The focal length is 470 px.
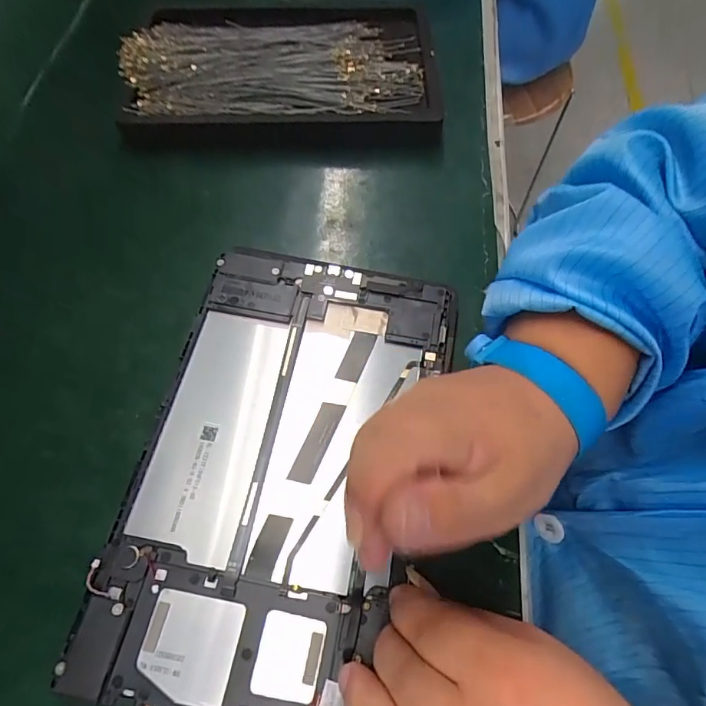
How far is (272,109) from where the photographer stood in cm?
37.1

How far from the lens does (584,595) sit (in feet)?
0.892

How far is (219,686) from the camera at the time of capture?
8.07 inches

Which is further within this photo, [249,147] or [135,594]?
[249,147]

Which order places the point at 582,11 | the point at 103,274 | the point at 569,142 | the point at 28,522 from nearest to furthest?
the point at 28,522, the point at 103,274, the point at 582,11, the point at 569,142

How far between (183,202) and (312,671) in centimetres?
30.4

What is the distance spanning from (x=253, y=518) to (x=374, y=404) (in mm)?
86

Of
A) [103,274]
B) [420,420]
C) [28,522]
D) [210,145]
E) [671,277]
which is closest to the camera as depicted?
[420,420]

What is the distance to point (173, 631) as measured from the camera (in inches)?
8.45

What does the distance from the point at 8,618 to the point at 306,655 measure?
0.148m

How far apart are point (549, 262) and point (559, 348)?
39mm

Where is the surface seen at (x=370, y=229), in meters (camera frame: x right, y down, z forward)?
(0.013, -0.089, 0.342)

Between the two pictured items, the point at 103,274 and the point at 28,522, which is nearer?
the point at 28,522

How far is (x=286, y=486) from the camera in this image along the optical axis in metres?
0.243

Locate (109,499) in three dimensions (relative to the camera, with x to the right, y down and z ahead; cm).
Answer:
(-13.0, 7.9, 25.3)

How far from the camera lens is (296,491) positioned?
242mm

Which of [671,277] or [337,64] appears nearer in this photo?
[671,277]

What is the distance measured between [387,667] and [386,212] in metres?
0.284

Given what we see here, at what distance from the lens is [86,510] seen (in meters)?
0.251

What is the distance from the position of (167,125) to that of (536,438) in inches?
13.18

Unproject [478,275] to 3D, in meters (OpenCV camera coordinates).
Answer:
(0.086, -0.053, 0.322)

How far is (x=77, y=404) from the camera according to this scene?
0.279 meters

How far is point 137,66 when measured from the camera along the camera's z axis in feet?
1.259
